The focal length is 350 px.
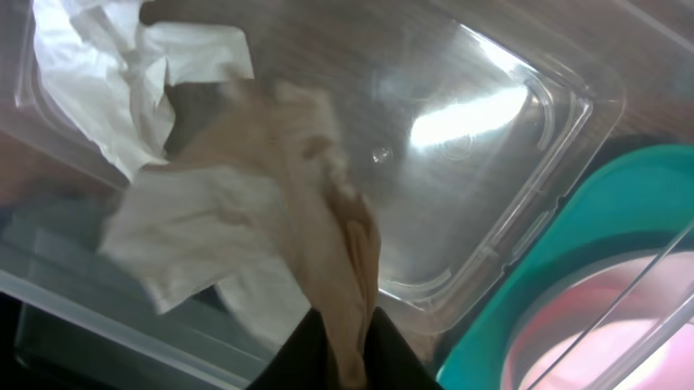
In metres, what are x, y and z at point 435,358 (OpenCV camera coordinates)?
(0.062, 0.115, 0.248)

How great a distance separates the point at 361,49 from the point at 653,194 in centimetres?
18.7

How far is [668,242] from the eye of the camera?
208 mm

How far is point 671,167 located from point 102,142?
313mm

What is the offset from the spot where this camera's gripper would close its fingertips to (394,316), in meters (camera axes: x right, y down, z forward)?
(0.033, 0.049, 0.146)

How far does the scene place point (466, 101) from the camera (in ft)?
0.634

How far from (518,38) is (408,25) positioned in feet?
0.189

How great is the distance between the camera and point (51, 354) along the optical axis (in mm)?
281

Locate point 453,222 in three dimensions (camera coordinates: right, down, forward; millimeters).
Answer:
(65, 16, 216)

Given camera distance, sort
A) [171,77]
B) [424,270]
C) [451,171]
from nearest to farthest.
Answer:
1. [171,77]
2. [451,171]
3. [424,270]

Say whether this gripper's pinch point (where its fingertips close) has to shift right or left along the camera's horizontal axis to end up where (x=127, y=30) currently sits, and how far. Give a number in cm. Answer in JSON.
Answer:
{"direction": "left", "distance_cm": 9.8}

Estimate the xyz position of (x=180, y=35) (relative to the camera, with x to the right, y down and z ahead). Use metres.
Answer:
(-0.080, -0.077, 0.166)

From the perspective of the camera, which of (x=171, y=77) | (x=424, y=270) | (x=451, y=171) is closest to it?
(x=171, y=77)

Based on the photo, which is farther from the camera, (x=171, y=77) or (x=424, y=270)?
(x=424, y=270)

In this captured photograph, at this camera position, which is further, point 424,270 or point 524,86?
point 424,270

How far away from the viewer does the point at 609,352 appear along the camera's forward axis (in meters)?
0.226

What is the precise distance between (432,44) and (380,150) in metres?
0.062

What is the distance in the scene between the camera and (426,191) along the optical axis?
0.693 ft

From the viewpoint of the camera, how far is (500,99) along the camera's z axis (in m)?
0.192

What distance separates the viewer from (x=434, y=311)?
23.8 cm

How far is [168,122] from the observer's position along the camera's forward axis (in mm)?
187

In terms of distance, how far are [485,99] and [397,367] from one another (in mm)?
169

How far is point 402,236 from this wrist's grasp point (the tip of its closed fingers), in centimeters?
13.2

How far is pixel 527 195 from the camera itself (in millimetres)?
207

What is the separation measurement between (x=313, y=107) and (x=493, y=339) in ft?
0.629

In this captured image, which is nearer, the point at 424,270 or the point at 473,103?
the point at 473,103

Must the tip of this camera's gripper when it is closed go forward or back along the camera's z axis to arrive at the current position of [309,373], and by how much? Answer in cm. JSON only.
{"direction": "back", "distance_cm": 3.4}
